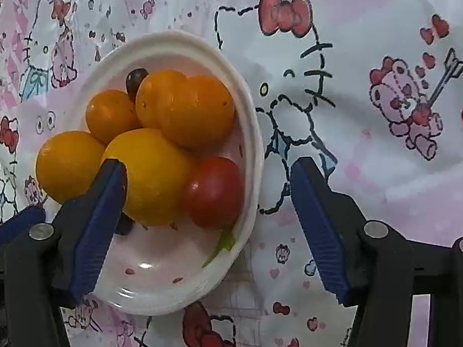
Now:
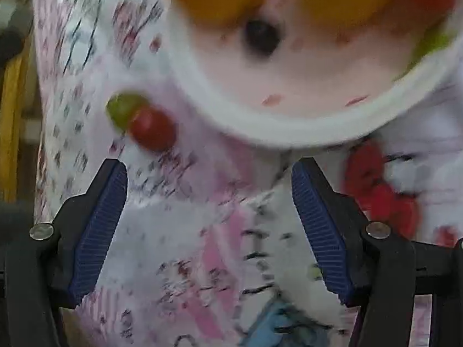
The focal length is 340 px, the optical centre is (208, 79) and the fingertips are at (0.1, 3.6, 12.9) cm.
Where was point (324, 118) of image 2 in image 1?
[161, 292]
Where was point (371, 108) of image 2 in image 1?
[190, 286]
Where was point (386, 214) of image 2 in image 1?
out of view
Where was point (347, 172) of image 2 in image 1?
[184, 326]
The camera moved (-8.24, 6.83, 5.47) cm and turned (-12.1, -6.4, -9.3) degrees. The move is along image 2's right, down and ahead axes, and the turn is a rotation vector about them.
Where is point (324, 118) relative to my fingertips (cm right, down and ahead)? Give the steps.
In image 1: (161, 292)
Lens distortion: too large to triangulate
Estimated depth ≈ 14.9 cm
Right of the camera ≈ 5.3 cm
Down from the camera ≈ 1.8 cm
From the fingertips = (right, down, depth) − fingertips = (5.3, 1.8, 14.9) − (0.1, 3.6, 12.9) = (5.2, -1.8, 2.0) cm
Between the fingers? no
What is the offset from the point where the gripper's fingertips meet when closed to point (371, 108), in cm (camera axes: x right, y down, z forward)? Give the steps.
In image 1: (190, 286)
Lens distortion: too large to triangulate
Estimated depth ≈ 13.4 cm
Right of the camera ≈ 7.1 cm
Down from the camera ≈ 1.2 cm
From the fingertips = (right, down, depth) − fingertips = (7.1, 1.2, 13.4) − (0.1, 3.6, 12.9) = (7.0, -2.4, 0.5) cm
Between the fingers? no
